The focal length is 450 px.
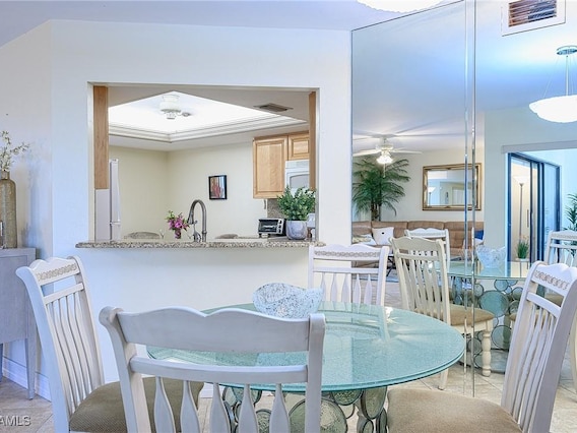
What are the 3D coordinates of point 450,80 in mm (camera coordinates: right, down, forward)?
(1197, -1002, 3301)

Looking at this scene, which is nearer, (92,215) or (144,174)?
(92,215)

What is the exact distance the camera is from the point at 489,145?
10.8ft

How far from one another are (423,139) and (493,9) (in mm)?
1011

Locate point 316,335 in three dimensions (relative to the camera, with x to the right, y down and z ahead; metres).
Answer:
(0.05, 0.22, 0.82)

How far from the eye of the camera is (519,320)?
155 cm

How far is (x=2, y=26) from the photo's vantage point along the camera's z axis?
2808mm

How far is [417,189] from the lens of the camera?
369 cm

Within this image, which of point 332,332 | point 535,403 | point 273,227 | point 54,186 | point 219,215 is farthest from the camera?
point 219,215

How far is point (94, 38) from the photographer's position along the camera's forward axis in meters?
2.76

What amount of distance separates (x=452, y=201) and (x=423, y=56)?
1.10 meters

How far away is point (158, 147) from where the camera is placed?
7115 mm

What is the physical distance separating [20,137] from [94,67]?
75 centimetres

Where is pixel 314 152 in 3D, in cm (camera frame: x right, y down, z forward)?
(18, -44, 309)

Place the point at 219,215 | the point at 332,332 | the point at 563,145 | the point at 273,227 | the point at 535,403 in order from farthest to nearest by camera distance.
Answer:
the point at 219,215
the point at 273,227
the point at 563,145
the point at 332,332
the point at 535,403

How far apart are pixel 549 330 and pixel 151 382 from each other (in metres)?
1.37

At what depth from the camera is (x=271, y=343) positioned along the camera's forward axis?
0.84 metres

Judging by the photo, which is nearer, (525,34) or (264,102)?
(525,34)

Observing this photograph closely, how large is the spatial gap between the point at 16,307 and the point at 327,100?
239 centimetres

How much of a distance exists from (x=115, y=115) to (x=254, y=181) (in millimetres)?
1974

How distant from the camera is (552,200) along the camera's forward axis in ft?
10.9

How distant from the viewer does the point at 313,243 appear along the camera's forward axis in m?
2.78

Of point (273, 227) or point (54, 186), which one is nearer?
point (54, 186)
